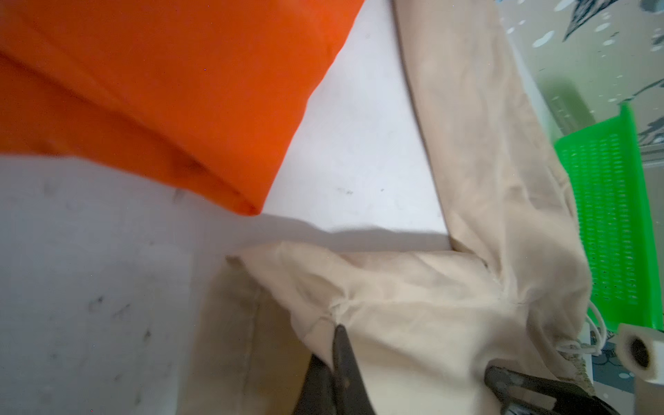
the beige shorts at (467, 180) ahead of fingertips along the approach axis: 106 millimetres
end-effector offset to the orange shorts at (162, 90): left: 43 millimetres, up: 85 millimetres, forward: 6 millimetres
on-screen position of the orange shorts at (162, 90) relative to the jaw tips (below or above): above
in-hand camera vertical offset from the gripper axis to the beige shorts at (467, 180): up: 21 millimetres
